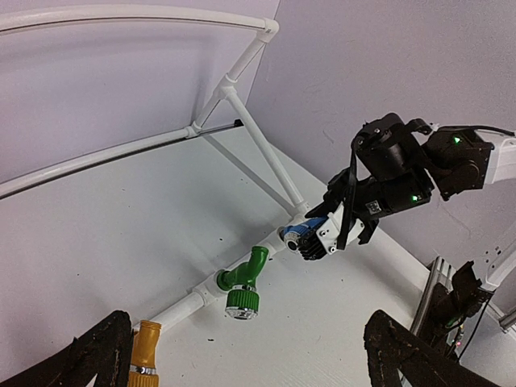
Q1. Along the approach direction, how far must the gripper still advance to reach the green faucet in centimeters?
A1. 14.2

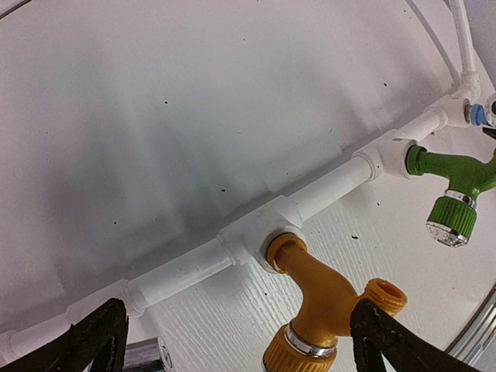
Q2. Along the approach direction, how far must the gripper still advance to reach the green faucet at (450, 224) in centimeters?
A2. 5.5

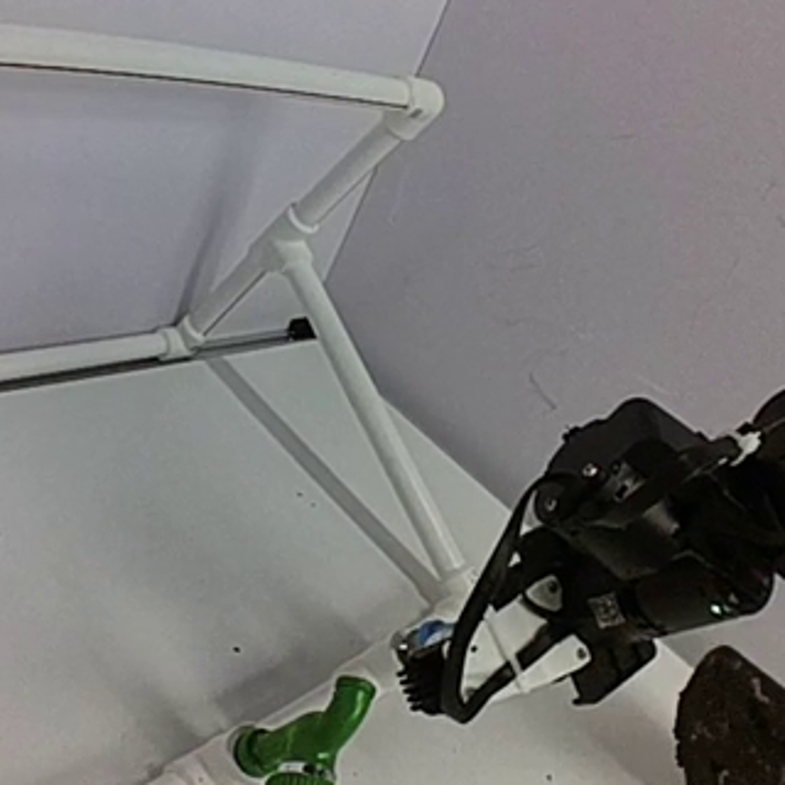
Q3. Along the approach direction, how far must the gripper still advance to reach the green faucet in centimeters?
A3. 16.3

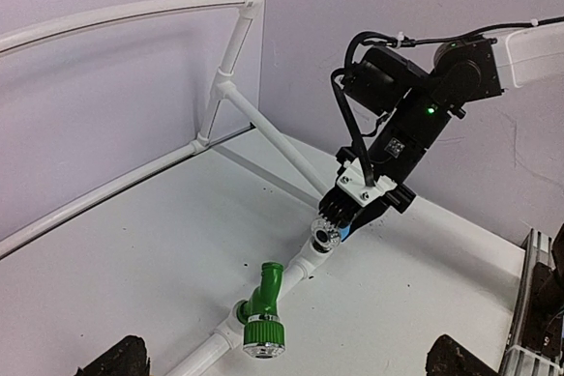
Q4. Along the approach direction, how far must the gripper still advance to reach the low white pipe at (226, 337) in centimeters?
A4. 17.9

